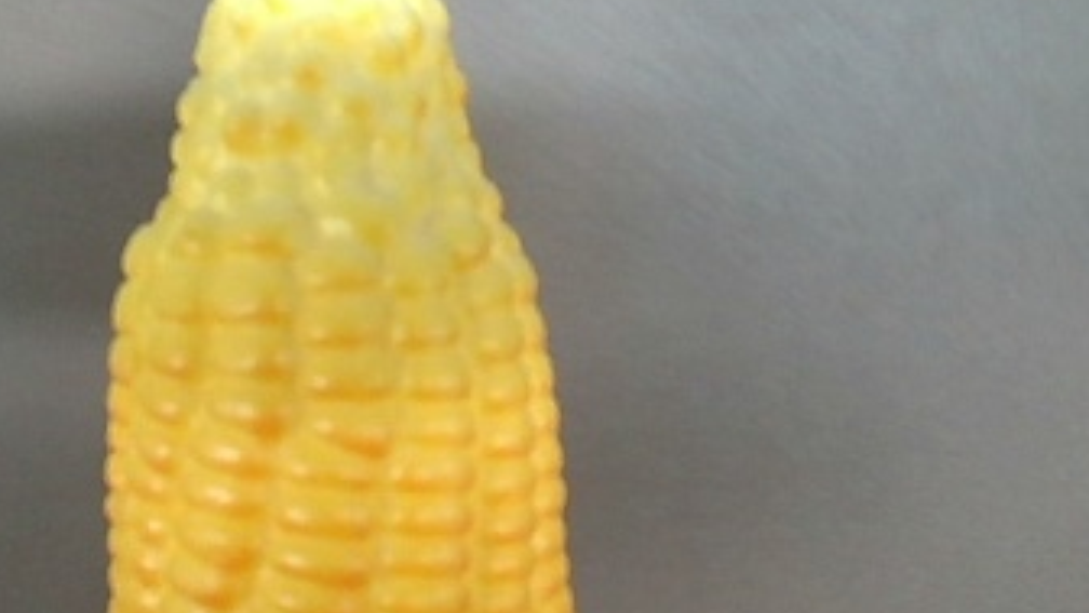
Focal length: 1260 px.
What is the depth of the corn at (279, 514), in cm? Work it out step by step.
Physical size ≈ 4.1 cm
Edge pixels: (111, 520), (561, 506)
Apparent size = √((561 - 111)² + (520 - 506)²) = 450 px
Distance from the camera = focal length · physical size / apparent size = 1260 · 4.1 / 450 = 11.5 cm
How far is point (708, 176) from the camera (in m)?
0.172
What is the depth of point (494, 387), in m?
0.112
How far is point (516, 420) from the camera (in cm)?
11.4
